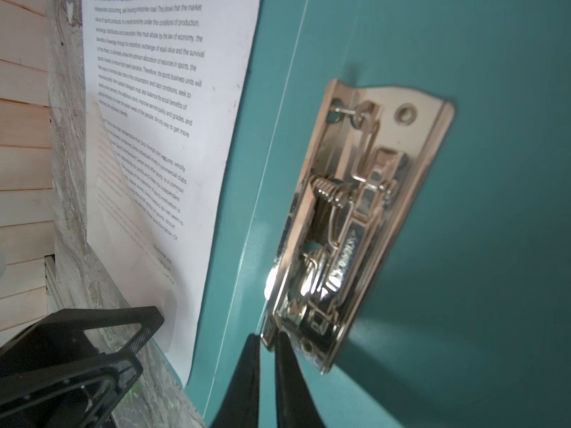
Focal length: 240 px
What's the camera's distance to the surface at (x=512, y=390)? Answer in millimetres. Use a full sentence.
The surface at (x=512, y=390) lies at roughly 68 mm from the camera.

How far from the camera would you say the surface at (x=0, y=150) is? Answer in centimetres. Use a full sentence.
The surface at (x=0, y=150) sits 33.4 cm from the camera.

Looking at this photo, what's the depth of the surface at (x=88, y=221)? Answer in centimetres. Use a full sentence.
The depth of the surface at (x=88, y=221) is 25.5 cm.

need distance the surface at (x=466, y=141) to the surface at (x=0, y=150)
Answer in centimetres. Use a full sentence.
The estimated distance from the surface at (x=0, y=150) to the surface at (x=466, y=141) is 56.4 cm.

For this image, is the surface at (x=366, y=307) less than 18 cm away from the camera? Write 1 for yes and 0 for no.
1

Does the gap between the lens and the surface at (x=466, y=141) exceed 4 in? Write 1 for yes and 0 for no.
0

